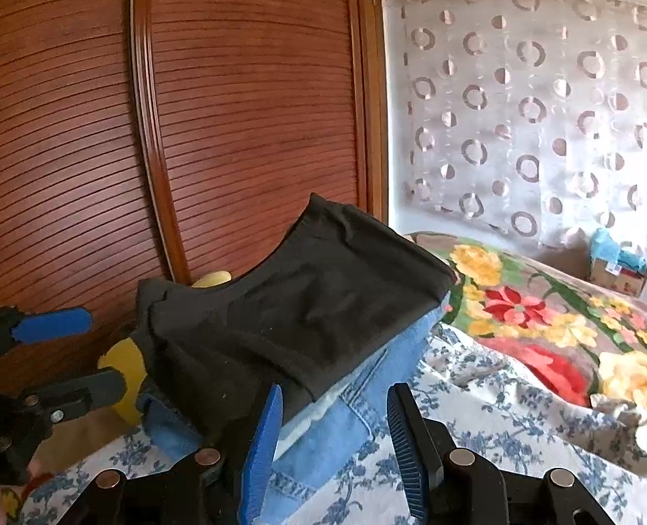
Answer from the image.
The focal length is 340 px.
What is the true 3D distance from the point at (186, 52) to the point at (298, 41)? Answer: Approx. 340 millimeters
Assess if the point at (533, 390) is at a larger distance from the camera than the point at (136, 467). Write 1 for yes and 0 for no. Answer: 1
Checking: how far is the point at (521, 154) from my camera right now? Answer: Approx. 1483 millimeters
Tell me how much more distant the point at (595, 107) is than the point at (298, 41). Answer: Approx. 264 millimeters
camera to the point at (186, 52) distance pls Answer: Approx. 644 millimeters
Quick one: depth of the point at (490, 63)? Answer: Approx. 1401 millimeters
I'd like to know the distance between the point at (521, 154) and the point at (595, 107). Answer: Approx. 489 millimeters
